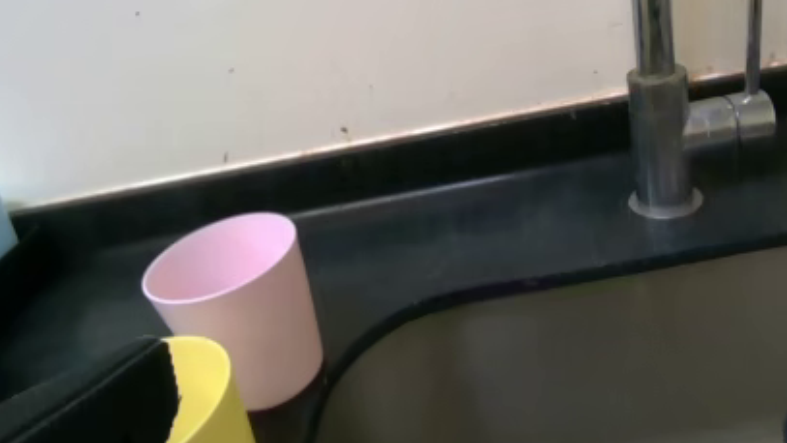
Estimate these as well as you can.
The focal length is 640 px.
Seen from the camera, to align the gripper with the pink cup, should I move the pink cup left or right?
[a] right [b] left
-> a
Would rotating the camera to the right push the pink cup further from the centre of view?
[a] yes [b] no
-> a
